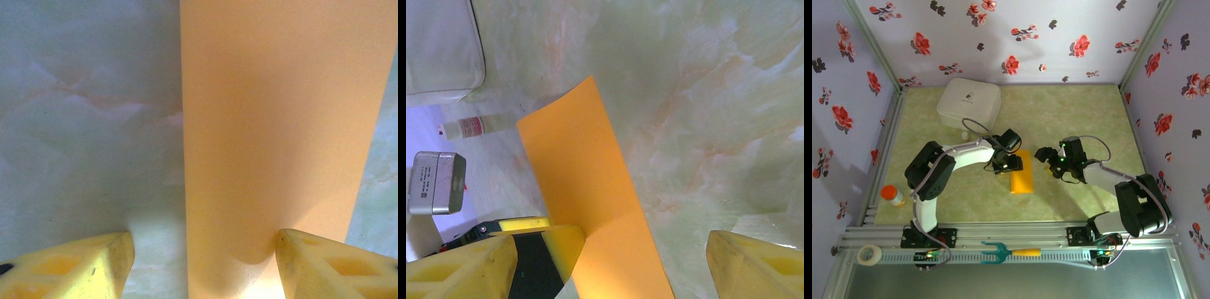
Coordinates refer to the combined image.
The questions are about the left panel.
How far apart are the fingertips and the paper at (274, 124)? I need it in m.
0.047 m.
